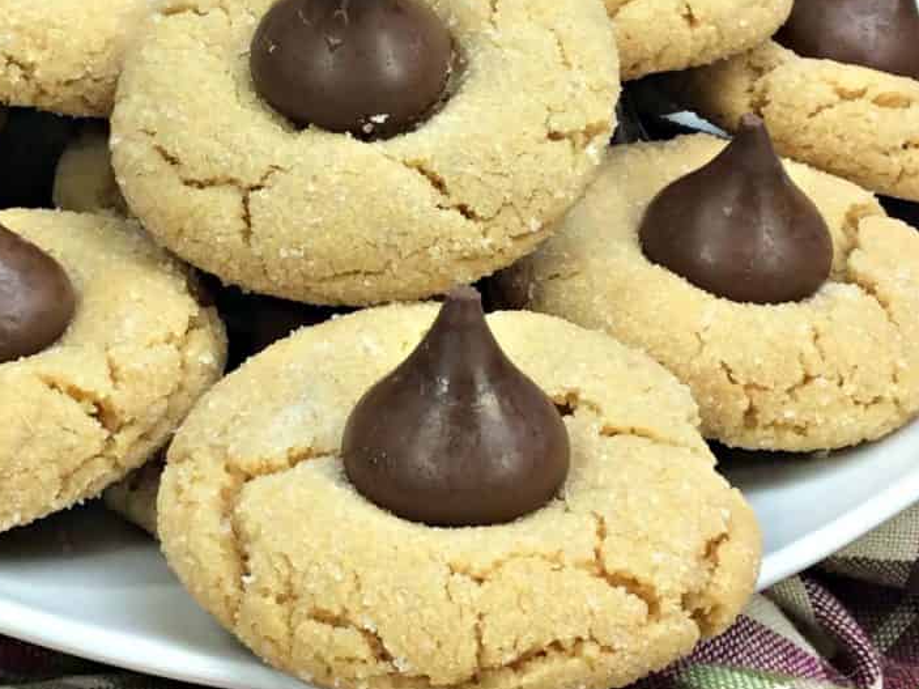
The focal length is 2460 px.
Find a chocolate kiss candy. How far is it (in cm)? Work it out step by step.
Position in the image: (455, 430)
Edge pixels: (426, 334), (488, 524)
Apparent size = √((488 - 426)² + (524 - 334)²) = 200 px
Real size ≈ 2.0 cm
Distance from the camera = focal length · real size / apparent size = 2460 · 2.0 / 200 = 24.6 cm
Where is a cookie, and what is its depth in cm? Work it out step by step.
Position in the image: (456, 583)
Edge pixels: (162, 504), (757, 551)
Apparent size = √((757 - 162)² + (551 - 504)²) = 597 px
Real size ≈ 5.9 cm
Distance from the camera = focal length · real size / apparent size = 2460 · 5.9 / 597 = 24.3 cm
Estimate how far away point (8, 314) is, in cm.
27.1
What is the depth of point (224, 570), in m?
0.247
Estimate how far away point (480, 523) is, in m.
0.246
